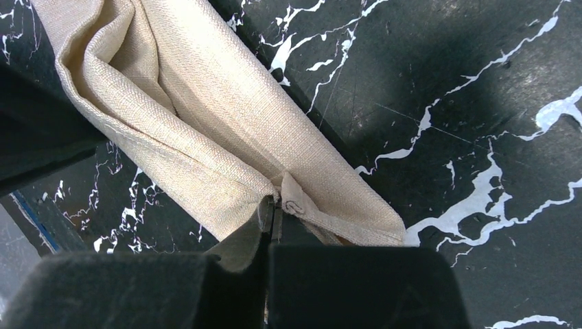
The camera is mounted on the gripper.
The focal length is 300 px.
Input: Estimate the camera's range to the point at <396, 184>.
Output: 129 millimeters
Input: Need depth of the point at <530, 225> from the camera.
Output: 110 millimeters
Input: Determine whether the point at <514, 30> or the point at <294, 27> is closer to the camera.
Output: the point at <514, 30>
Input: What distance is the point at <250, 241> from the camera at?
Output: 86 millimeters
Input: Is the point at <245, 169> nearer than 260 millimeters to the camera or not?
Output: yes
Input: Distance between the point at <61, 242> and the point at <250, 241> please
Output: 353 millimeters
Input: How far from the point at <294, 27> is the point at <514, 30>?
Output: 79 millimeters
